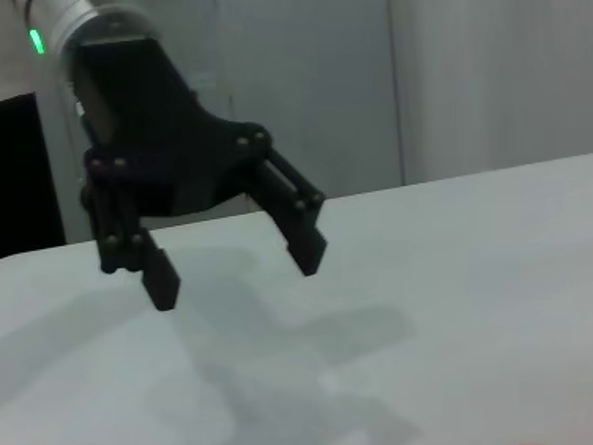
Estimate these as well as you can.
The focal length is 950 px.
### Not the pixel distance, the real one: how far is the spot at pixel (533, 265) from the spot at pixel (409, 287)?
~2.8 inches

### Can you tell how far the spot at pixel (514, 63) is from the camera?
~41.8 inches

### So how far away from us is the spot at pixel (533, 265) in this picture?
~20.8 inches

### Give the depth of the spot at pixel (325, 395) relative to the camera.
~16.6 inches

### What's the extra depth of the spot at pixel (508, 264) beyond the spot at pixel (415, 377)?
~3.9 inches

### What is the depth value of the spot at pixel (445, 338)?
~18.1 inches

